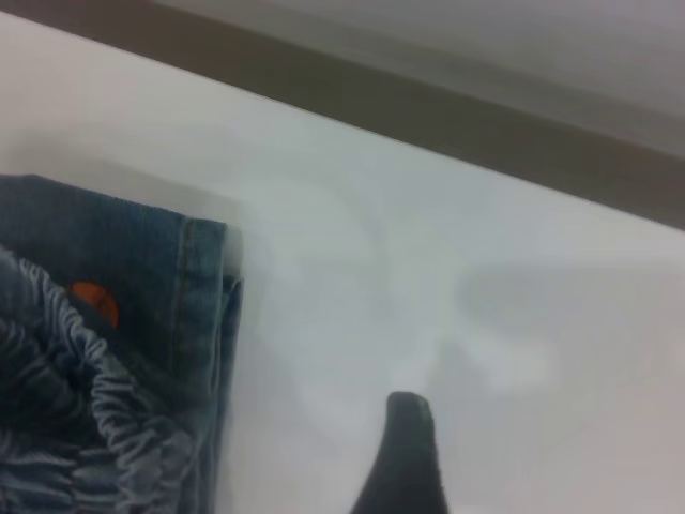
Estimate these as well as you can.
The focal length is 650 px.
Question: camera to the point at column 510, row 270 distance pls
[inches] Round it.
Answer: 12 inches

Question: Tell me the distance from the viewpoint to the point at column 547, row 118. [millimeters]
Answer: 349 millimeters

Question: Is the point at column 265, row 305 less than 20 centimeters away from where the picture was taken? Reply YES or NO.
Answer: NO

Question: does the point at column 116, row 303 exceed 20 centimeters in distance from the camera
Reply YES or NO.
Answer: YES

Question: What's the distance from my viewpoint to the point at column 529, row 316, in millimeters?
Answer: 298 millimeters

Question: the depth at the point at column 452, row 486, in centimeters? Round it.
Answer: 29 centimeters

